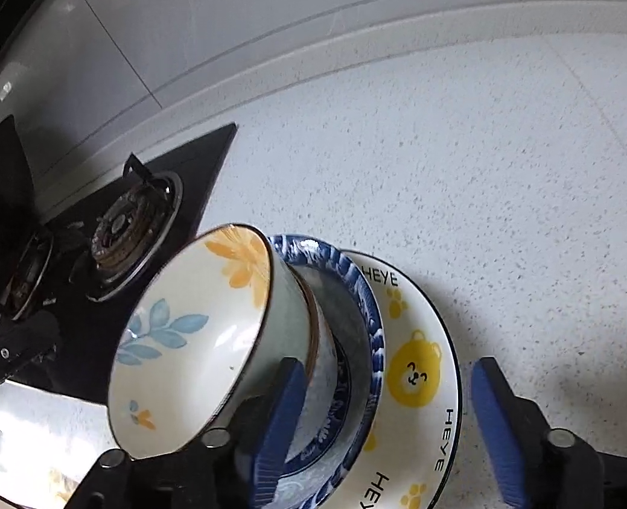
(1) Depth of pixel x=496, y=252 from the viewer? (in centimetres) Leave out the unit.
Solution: 24.2
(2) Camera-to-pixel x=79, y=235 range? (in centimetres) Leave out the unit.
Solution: 59.2
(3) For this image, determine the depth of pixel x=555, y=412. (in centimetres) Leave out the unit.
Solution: 16.8
